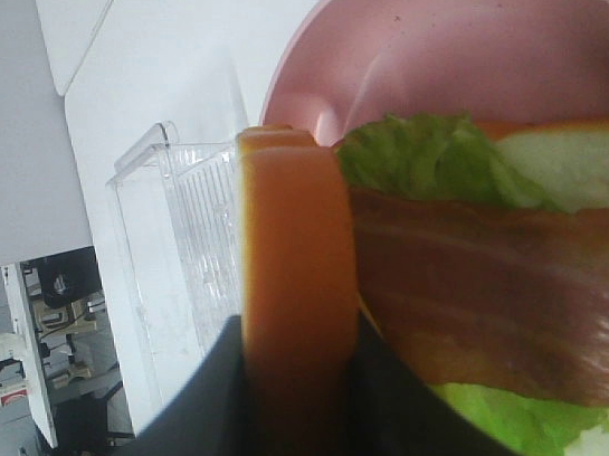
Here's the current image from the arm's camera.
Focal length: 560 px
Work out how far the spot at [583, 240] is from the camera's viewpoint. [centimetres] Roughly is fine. 12 cm
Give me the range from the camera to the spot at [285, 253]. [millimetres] 91 mm
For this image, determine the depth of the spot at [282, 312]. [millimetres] 91 mm
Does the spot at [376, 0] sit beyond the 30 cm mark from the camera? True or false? false
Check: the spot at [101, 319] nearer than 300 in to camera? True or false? true
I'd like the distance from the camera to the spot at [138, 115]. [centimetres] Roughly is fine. 47 cm
